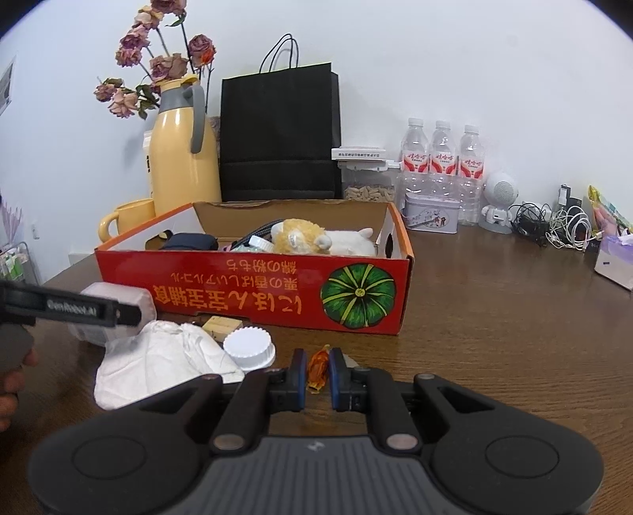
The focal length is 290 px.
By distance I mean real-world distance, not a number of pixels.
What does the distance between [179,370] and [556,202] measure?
0.833 metres

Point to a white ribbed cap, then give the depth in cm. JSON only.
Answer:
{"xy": [249, 347], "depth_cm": 21.0}

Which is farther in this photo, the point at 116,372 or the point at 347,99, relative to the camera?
the point at 347,99

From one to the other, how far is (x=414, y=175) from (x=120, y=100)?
25.96 inches

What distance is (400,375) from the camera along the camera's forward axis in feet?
0.659

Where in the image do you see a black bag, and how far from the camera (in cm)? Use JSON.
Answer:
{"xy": [281, 135], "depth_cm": 53.6}

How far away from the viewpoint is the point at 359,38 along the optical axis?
19.24 inches

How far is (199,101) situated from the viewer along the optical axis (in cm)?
39.4

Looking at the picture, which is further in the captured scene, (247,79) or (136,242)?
(247,79)

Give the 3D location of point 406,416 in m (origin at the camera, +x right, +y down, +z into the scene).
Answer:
(0.022, 0.032, 0.065)

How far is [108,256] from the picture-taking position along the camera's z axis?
25.5cm

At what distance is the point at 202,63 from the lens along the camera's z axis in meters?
0.386

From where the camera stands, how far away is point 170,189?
471 millimetres

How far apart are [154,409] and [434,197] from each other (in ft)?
1.886

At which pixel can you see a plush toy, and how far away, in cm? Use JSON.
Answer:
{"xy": [309, 238], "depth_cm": 26.8}

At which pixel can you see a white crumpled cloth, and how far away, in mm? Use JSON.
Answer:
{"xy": [158, 365], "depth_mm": 179}

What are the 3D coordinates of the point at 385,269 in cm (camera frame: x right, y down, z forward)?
(5.1, -1.2, 21.5)

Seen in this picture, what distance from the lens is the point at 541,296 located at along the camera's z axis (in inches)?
11.64

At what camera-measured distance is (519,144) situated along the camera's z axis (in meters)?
0.511

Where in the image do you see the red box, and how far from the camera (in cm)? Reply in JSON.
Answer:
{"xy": [253, 285], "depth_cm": 24.1}

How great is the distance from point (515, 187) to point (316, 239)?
52.6 cm

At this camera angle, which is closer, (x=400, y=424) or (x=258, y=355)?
(x=400, y=424)
